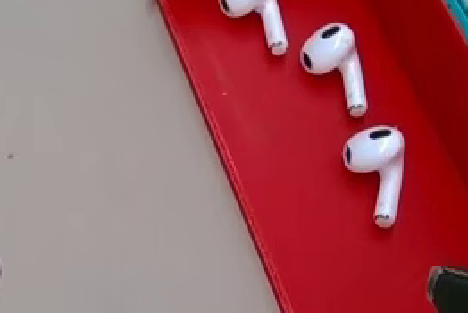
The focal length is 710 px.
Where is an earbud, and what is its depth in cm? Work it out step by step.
Location: (329, 50)
Edges: (314, 34), (366, 88)
Span in pixels = √((366 - 314)² + (88 - 34)²) = 75 px
Physical span ≈ 2.4 cm
Distance = focal length · physical span / span in pixels = 710 · 2.4 / 75 = 22.7 cm
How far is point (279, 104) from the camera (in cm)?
22.5
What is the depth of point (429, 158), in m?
0.222
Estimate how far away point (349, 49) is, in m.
0.224
